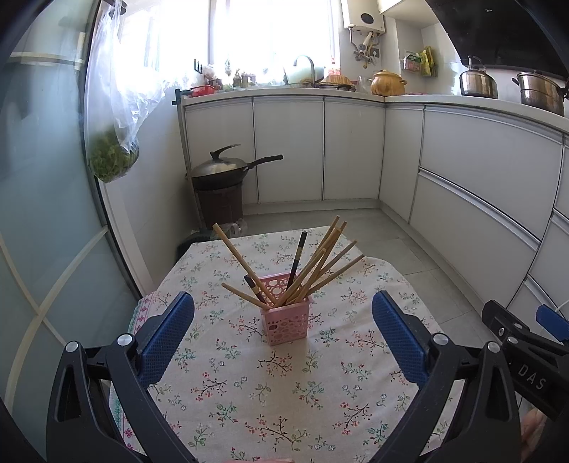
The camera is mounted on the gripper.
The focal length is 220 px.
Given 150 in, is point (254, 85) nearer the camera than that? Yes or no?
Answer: yes
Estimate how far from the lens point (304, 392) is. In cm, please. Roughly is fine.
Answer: Roughly 26 cm.
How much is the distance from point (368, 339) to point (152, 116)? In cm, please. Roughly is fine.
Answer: Roughly 102 cm.
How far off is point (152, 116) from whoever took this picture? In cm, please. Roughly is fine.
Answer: Somewhere near 69 cm.
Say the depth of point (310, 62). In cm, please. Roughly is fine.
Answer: About 126 cm from the camera.
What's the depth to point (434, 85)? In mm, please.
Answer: About 1096 mm.
